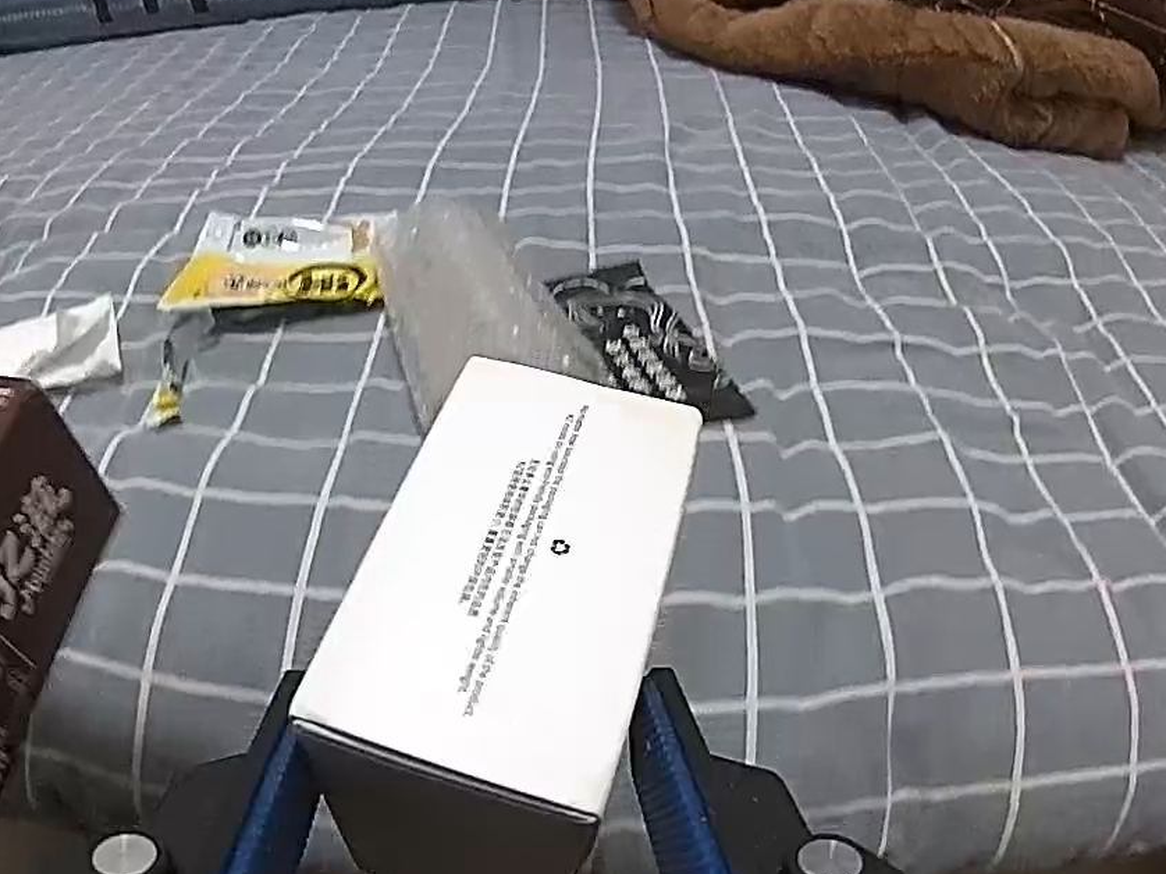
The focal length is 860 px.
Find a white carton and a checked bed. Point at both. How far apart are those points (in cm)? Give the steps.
White carton: at (522, 582), depth ≈ 11.2 cm
Checked bed: at (1023, 485), depth ≈ 30.3 cm
Offset across the image ≈ 21.6 cm
Depth offset = 30.3 - 11.2 = 19.1 cm
Total distance = √(offset across the image² + depth offset²) = √(21.6² + 19.1²) = 28.8 cm
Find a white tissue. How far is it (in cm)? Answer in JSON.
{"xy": [49, 345], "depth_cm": 38.6}
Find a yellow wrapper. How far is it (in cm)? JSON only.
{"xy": [278, 269], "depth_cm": 41.3}
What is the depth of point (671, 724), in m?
0.103
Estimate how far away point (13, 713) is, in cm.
14.3
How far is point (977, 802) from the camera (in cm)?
23.2
